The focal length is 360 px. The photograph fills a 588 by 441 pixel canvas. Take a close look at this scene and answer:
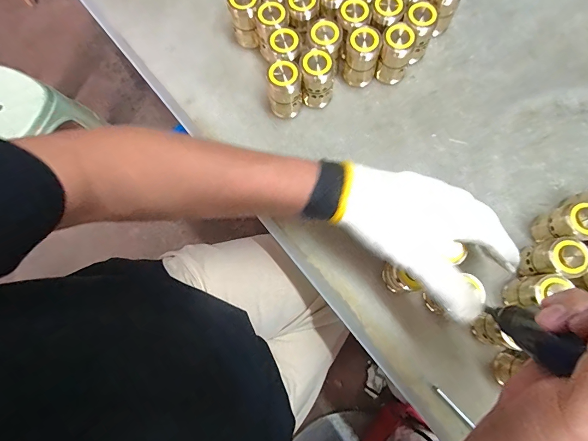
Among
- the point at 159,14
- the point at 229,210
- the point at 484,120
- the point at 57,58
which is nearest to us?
the point at 229,210

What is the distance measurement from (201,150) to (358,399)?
98.7 centimetres

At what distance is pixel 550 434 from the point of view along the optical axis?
17.0 cm

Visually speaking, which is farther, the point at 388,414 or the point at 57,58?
the point at 57,58

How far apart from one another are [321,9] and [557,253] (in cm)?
36.8

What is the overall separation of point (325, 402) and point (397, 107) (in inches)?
36.50

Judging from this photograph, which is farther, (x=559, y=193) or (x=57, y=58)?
(x=57, y=58)

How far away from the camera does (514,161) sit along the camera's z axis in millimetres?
415

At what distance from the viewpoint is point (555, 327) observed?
195mm

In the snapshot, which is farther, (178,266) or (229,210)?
(178,266)

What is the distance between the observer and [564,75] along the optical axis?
1.415 feet

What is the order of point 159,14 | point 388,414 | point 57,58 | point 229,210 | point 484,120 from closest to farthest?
point 229,210 → point 484,120 → point 159,14 → point 388,414 → point 57,58

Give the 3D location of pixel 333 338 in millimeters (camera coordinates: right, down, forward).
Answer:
(60, 182, 544)

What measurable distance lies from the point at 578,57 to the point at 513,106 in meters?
0.11

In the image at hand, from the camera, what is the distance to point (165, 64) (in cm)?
47.5

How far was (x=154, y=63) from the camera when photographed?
1.573 ft

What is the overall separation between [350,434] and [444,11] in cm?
104.9

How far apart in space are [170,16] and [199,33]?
1.96 inches

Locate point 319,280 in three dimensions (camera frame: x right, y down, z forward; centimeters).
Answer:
(2.9, 6.7, 39.8)

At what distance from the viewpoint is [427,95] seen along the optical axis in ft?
1.44

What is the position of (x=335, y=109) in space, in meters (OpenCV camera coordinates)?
(0.052, -0.137, 0.440)

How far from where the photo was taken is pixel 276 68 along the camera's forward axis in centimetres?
38.7

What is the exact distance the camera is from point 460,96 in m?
0.44
